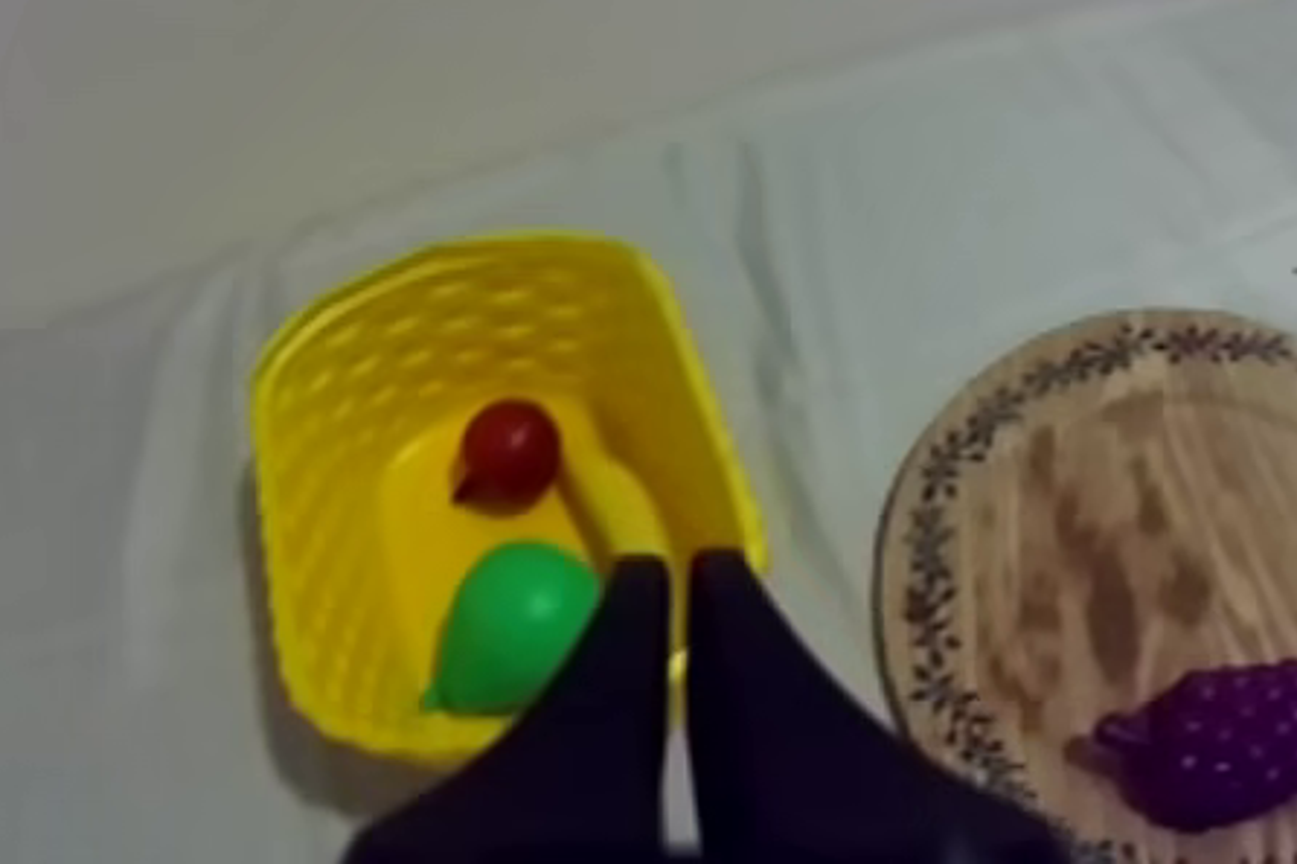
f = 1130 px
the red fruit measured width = 0.05 m
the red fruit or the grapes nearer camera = the grapes
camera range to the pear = 0.45 m
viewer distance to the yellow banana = 0.53 m
